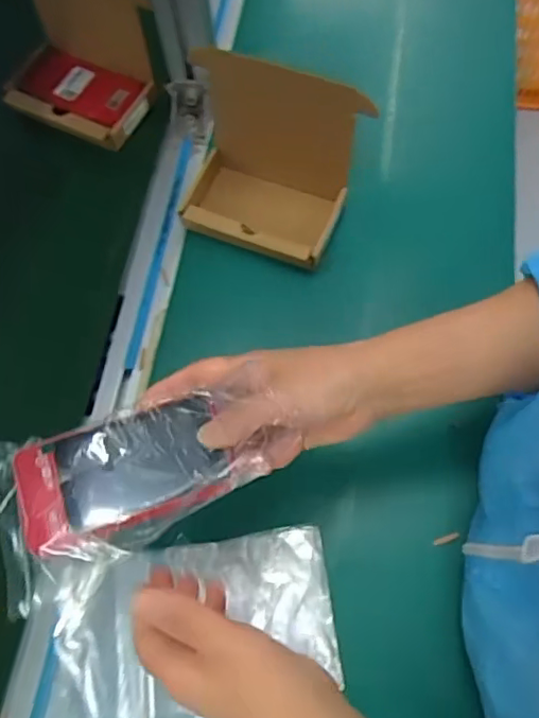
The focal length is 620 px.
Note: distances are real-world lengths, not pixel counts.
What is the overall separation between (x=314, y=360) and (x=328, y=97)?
0.794 feet

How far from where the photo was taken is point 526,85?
1.622m

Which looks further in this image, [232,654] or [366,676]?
[366,676]

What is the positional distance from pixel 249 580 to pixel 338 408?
17.3 centimetres

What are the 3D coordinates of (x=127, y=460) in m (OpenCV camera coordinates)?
(-0.082, 0.059, 0.363)

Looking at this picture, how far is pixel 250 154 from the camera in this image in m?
0.570

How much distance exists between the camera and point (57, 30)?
628mm

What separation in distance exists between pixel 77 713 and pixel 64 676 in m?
0.026

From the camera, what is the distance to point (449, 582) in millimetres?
446

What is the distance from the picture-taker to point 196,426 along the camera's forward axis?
36.6cm

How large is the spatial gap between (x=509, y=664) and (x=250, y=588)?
0.207 metres

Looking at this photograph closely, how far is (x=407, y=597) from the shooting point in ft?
1.468

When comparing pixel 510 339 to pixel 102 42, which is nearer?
pixel 510 339

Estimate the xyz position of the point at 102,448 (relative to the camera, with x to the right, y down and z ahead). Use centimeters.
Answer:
(-9.7, 5.2, 36.6)

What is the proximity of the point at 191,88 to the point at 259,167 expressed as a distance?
0.372 ft

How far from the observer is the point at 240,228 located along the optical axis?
54.2 cm

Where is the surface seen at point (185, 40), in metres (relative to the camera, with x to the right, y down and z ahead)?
(-0.077, -0.291, 0.558)

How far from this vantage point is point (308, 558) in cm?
46.1

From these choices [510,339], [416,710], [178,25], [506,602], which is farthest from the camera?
[178,25]

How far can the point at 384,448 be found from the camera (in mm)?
479

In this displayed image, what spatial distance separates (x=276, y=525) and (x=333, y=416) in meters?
0.148

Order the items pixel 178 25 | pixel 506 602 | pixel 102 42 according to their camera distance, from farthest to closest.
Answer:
1. pixel 102 42
2. pixel 178 25
3. pixel 506 602

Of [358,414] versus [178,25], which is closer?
[358,414]
